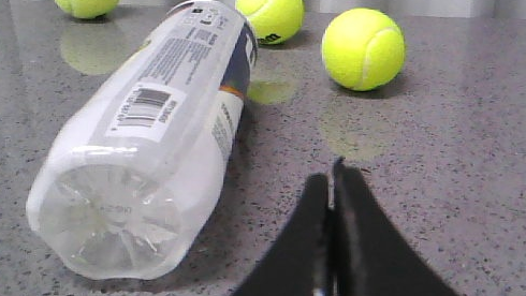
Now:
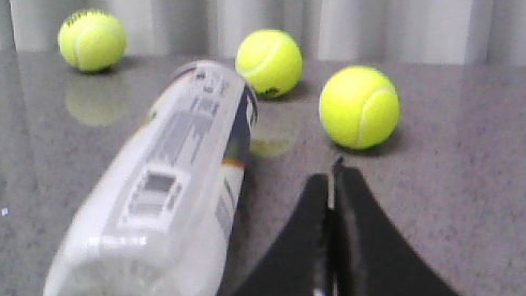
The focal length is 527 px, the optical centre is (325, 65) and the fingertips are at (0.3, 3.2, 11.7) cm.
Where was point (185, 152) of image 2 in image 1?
[180, 73]
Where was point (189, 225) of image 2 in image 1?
[184, 138]
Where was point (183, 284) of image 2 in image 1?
[176, 195]
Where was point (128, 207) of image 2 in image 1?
[117, 118]
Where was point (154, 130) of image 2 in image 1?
[147, 53]
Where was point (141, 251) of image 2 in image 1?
[130, 158]
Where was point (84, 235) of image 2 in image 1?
[69, 143]
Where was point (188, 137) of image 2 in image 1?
[184, 61]
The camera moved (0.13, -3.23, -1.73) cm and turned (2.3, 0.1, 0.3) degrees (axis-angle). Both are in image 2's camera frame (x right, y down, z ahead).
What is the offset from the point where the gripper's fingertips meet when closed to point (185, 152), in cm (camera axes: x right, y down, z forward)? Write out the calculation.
In image 1: (180, 73)
Lens distortion: small
Corrected for the turn = (180, 73) rotated by (-2.3, -0.1, -0.3) degrees = (179, 95)
Shift in y = 95 − 152 = -57 px
Pixels from centre = 95 − 65 = 30 px
Depth = (focal length × move down − pixels from centre × move ahead) ÷ shift = (527 × (-3.23) − 30 × (-1.73)) ÷ (-57) = (-1702.21 − (-51.9)) ÷ (-57) = -1650.31 ÷ (-57) = 29.0 cm
Right of the camera = (x − centre x) × depth ÷ focal length = (185 − 325) × 29.0 ÷ 527 = -7.7 cm
Down from the camera = (y − centre y) × depth ÷ focal length = (152 − 65) × 29.0 ÷ 527 = 4.8 cm
From the fingertips = (right, down, depth) − fingertips = (-7.7, 4.8, 29.0) − (0.3, 3.2, 11.7) = (-8.0, 1.6, 17.3) cm
Between the fingers? no
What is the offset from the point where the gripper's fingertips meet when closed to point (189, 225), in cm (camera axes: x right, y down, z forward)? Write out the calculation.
In image 1: (184, 138)
Lens distortion: small
Corrected for the turn = (184, 138) rotated by (-2.3, -0.1, -0.3) degrees = (183, 160)
Shift in y = 160 − 225 = -65 px
Pixels from centre = 160 − 65 = 95 px
Depth = (focal length × move down − pixels from centre × move ahead) ÷ shift = (527 × (-3.23) − 95 × (-1.73)) ÷ (-65) = (-1702.21 − (-164.35)) ÷ (-65) = -1537.86 ÷ (-65) = 23.7 cm
Right of the camera ≈ -6.0 cm
Down from the camera ≈ 7.1 cm
From the fingertips = (right, down, depth) − fingertips = (-6.0, 7.1, 23.7) − (0.3, 3.2, 11.7) = (-6.3, 3.9, 12.0) cm
Between the fingers? no
